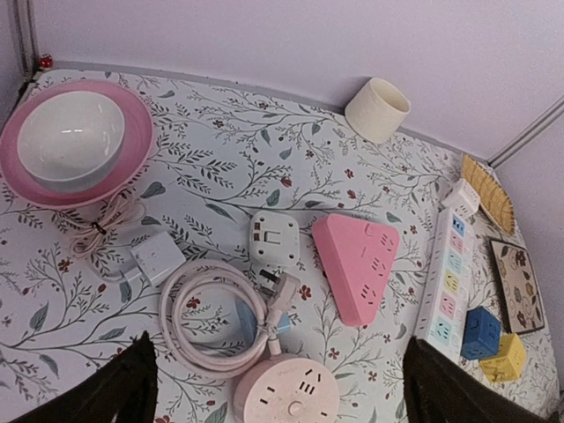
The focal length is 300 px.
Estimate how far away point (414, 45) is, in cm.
43.9
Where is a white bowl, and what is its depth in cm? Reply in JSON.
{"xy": [70, 139], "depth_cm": 27.6}
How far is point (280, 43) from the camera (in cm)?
43.1
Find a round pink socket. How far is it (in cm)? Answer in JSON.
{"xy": [286, 397], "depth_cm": 23.2}
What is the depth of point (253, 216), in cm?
35.8
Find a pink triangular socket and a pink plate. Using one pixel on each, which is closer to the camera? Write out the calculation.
Pink triangular socket: pixel (357, 264), depth ≈ 33.2 cm
Pink plate: pixel (132, 163), depth ≈ 30.1 cm
Compare the depths: 30.1 < 33.2
Closer: pink plate
